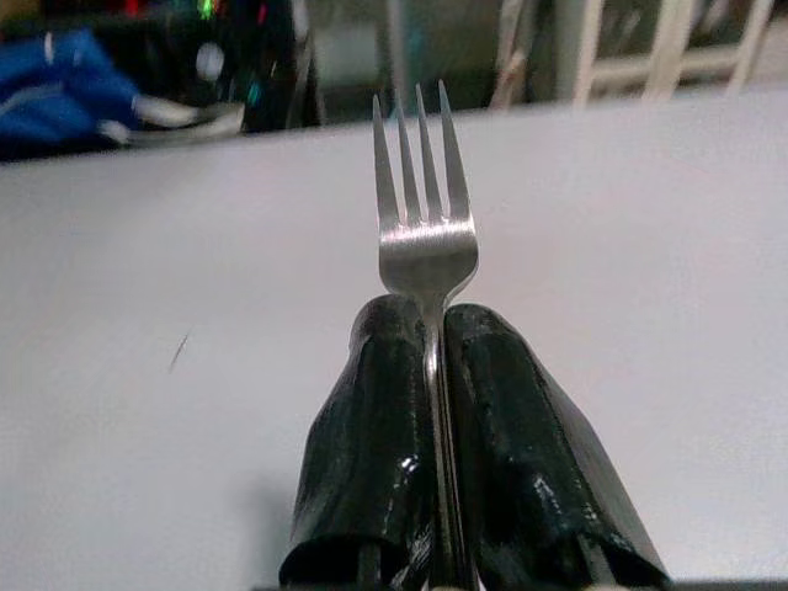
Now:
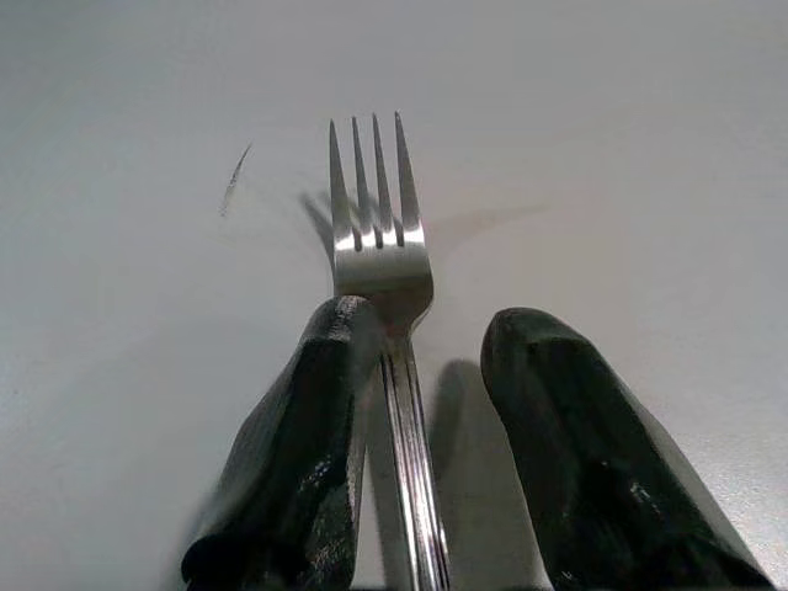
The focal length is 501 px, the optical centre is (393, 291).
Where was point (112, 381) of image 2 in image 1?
[91, 466]
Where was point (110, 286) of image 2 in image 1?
[94, 419]
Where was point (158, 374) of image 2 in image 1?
[116, 460]
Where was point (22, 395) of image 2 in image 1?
[41, 477]
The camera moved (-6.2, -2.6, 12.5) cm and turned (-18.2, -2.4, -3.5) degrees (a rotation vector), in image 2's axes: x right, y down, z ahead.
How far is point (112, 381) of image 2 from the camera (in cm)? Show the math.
Match in image 1: (91, 466)
Lens distortion: small
Without the rotation = (91, 466) rotated by (18.2, 2.4, 3.5) degrees = (128, 282)
Shift in y = 282 - 381 = -99 px
Pixels from centre = 282 - 291 = -9 px
Depth = (focal length * move down - pixels from centre * move ahead) / shift = (501 * (-2.6) - (-9) * 12.5) / (-99) = (-1302.6 - (-112.5)) / (-99) = -1190.1 / (-99) = 12.0 cm
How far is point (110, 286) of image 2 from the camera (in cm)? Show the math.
Match in image 1: (94, 419)
Lens distortion: small
Without the rotation = (94, 419) rotated by (18.2, 2.4, 3.5) degrees = (126, 239)
Shift in y = 239 - 286 = -47 px
Pixels from centre = 239 - 291 = -52 px
Depth = (focal length * move down - pixels from centre * move ahead) / shift = (501 * (-2.6) - (-52) * 12.5) / (-47) = (-1302.6 - (-650)) / (-47) = -652.6 / (-47) = 13.9 cm
